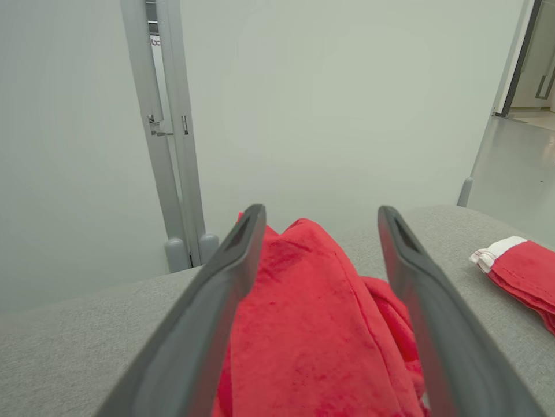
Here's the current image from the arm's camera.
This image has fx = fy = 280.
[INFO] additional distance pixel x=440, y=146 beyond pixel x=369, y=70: 204 millimeters
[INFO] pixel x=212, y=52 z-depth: 503 millimeters
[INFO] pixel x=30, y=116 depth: 462 millimeters
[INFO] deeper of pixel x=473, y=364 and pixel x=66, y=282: pixel x=66, y=282
